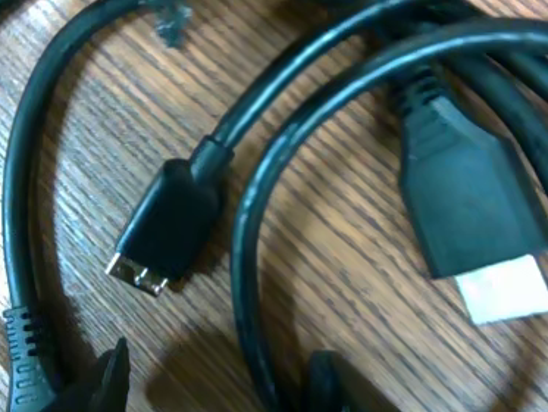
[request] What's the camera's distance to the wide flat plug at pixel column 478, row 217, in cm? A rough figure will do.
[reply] I'd say 9 centimetres.
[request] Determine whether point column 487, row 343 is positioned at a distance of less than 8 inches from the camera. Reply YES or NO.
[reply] YES
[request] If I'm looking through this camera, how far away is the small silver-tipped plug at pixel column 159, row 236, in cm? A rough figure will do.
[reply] The depth is 9 centimetres.
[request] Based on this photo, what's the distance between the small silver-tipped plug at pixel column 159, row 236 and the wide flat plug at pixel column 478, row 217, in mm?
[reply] Estimated: 59 millimetres.
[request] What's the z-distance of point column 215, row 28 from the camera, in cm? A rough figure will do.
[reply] 11 centimetres or so.
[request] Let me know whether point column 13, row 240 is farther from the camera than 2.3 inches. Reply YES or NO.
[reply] YES
